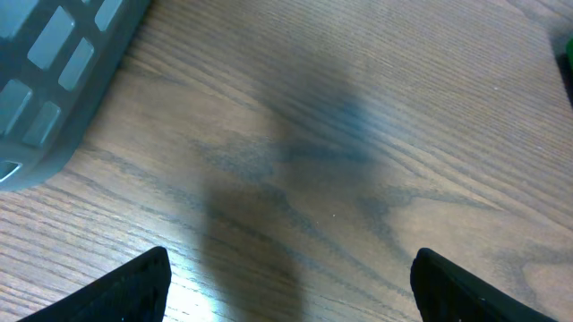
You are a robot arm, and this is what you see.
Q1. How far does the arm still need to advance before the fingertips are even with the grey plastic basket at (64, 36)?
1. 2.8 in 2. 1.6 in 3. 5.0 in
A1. 1.

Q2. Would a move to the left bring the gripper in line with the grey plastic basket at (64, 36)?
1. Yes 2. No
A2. 1.

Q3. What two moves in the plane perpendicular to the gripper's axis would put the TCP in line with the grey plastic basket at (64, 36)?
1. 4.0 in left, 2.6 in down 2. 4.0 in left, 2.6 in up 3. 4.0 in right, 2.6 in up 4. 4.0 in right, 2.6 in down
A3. 2.

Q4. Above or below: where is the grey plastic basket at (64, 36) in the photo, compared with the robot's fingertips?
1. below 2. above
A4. 2.

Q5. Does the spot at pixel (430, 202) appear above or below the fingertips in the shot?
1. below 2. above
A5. 2.

